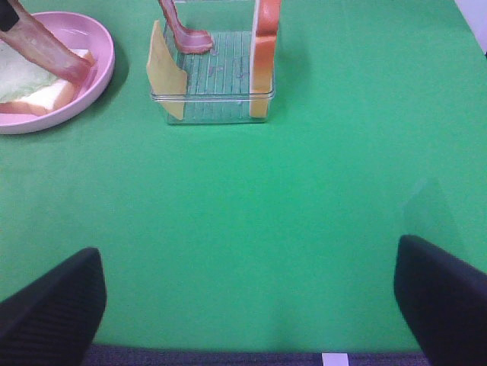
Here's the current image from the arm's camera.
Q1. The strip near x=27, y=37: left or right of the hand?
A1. left

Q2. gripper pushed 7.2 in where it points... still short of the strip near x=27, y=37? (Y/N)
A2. Y

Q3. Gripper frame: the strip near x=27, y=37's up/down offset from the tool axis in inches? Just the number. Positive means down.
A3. -2.3

